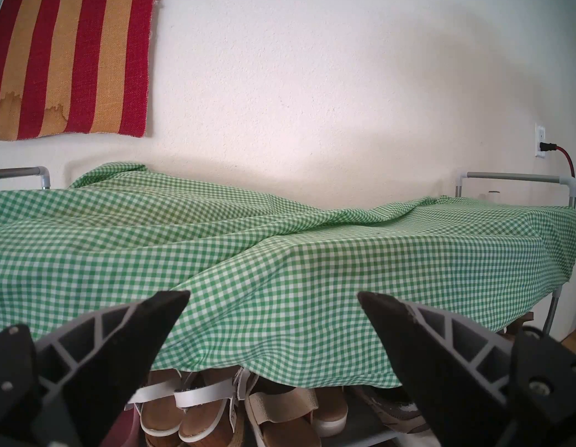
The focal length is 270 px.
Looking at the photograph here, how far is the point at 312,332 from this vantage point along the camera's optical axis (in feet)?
0.64

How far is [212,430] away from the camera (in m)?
0.26

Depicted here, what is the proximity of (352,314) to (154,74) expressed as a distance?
0.51 metres

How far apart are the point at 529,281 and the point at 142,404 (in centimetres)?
49.1

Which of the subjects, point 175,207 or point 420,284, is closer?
point 420,284

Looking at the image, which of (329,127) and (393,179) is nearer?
(329,127)

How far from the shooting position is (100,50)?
1.325 feet

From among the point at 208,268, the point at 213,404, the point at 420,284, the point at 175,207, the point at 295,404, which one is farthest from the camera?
the point at 295,404

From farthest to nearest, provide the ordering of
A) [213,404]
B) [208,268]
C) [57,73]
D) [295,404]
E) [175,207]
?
[57,73] > [295,404] > [213,404] > [175,207] > [208,268]

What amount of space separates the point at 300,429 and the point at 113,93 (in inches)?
23.22

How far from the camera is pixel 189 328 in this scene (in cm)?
17.4

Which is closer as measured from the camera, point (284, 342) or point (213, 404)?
point (284, 342)

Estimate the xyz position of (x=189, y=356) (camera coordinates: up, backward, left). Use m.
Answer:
(-0.100, -0.190, 0.073)

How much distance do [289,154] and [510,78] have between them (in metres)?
0.74

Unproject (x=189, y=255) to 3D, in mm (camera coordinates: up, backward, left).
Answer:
(-22, -185, 69)

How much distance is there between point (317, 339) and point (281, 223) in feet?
0.39

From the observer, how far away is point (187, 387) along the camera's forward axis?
288 mm

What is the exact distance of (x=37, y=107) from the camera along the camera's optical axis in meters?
0.38

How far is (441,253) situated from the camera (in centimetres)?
23.0

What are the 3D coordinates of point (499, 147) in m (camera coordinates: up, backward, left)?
(0.213, -0.696, -0.598)

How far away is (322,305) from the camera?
196mm

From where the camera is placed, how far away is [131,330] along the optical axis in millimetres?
71

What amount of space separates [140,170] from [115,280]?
34.0cm
